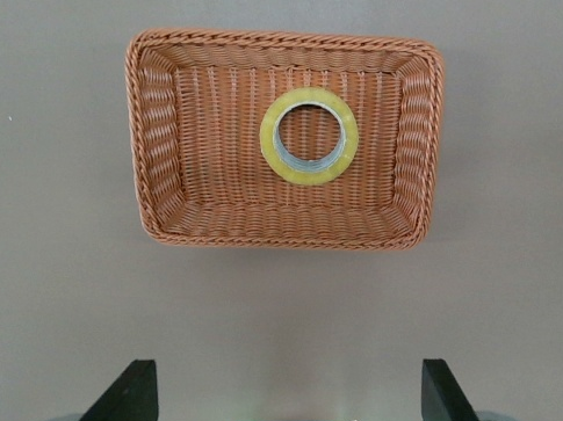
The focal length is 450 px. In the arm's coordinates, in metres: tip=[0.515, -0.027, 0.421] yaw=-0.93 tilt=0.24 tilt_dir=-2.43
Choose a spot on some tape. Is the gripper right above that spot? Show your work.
Tape: at (309, 137)
Where the gripper would land: (304, 141)
Offset right in the image ≈ 0.006 m
Offset up in the image ≈ 0.005 m
Image right, in the arm's axes = (cos(yaw), sin(yaw)) = (cos(-0.93), sin(-0.93)) = (0.598, -0.802)
Image up, in the arm's axes = (-sin(yaw), cos(yaw)) = (0.802, 0.598)
Move = offset right · image right + offset up · image up = 0.006 · (0.598, -0.802) + 0.005 · (0.802, 0.598) = (0.008, -0.002) m
New position = tip + move = (0.515, -0.027) + (0.008, -0.002) = (0.523, -0.029) m
Length of the move = √(0.008² + (-0.002)²) = 0.008 m
Lined up (within 0.02 m)? 0.008 < 0.02, so yes
